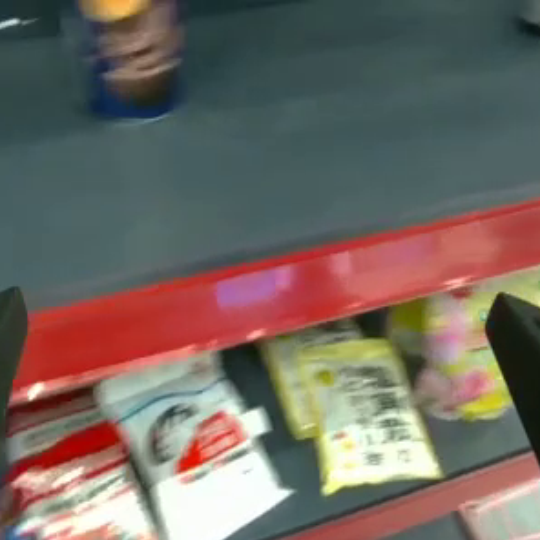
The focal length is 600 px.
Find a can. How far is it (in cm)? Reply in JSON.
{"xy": [134, 37], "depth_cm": 33.4}
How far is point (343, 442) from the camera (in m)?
0.668
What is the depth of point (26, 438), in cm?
66.4
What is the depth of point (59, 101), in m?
0.400
